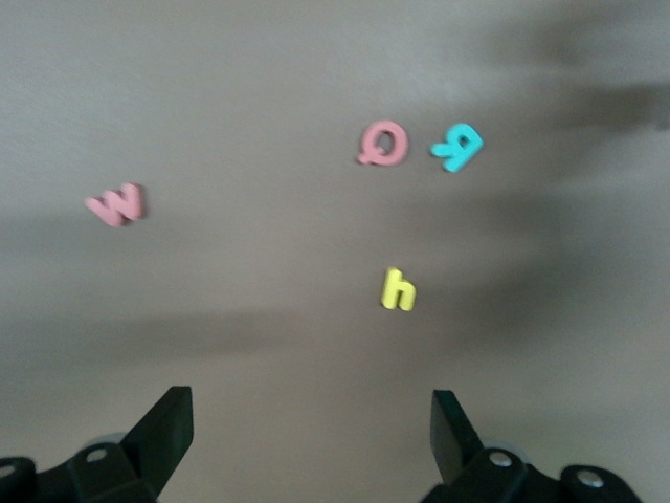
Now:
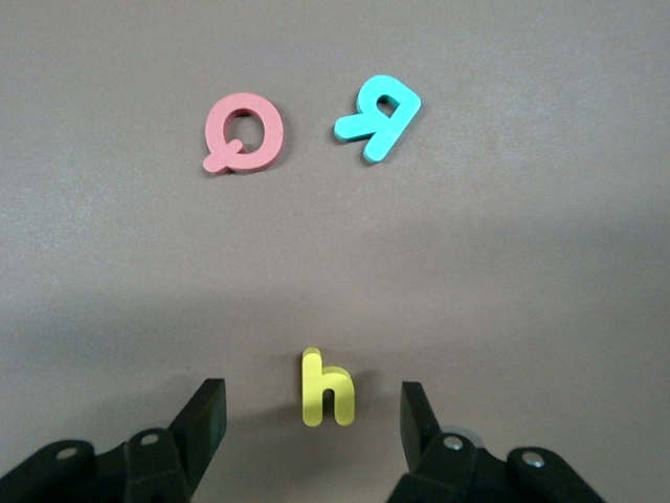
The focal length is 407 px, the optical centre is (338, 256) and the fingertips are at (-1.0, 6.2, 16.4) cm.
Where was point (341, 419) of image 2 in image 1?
[404, 307]
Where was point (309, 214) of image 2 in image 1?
[409, 194]
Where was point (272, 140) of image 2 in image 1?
[398, 150]
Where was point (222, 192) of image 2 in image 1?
[364, 174]
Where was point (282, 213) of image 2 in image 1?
[394, 190]
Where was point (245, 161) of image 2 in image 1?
[381, 159]
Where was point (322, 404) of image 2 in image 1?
[395, 297]
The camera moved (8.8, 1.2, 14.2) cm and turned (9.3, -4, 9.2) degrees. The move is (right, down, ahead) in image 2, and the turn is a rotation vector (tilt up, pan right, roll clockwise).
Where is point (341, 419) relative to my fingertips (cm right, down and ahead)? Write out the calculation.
Match in image 1: (404, 307)
Lens distortion: small
Without the rotation = (404, 307) rotated by (-9.3, 4, -9.2) degrees = (449, 363)
Shift in x = 449 - 341 = 108 px
Pixels from centre = 449 - 338 = 111 px
Depth = (focal length * move right - pixels from centre * move ahead) / shift = (407 * 8.8 - 111 * 14.2) / 108 = (3581.6 - 1576.2) / 108 = 2005.4 / 108 = 18.6 cm
Right of the camera = (x - centre x) * depth / focal length = (341 - 338) * 18.6 / 407 = 0.1 cm
Down from the camera = (y - centre y) * depth / focal length = (419 - 256) * 18.6 / 407 = 7.4 cm
Offset = (right, down, depth) - fingertips = (0.1, 7.4, 18.6) - (-1.0, 6.2, 16.4) = (1.1, 1.2, 2.2) cm
Between the fingers? no
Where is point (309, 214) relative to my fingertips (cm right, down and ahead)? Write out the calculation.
Match in image 1: (409, 194)
Lens distortion: small
Without the rotation = (409, 194) rotated by (-9.3, 4, -9.2) degrees = (432, 247)
Shift in x = 432 - 309 = 123 px
Pixels from centre = 432 - 338 = 94 px
Depth = (focal length * move right - pixels from centre * move ahead) / shift = (407 * 8.8 - 94 * 14.2) / 123 = (3581.6 - 1334.8) / 123 = 2246.8 / 123 = 18.3 cm
Right of the camera = (x - centre x) * depth / focal length = (309 - 338) * 18.3 / 407 = -1.3 cm
Down from the camera = (y - centre y) * depth / focal length = (214 - 256) * 18.3 / 407 = -1.9 cm
Offset = (right, down, depth) - fingertips = (-1.3, -1.9, 18.3) - (-1.0, 6.2, 16.4) = (-0.3, -8.1, 1.9) cm
Between the fingers? no
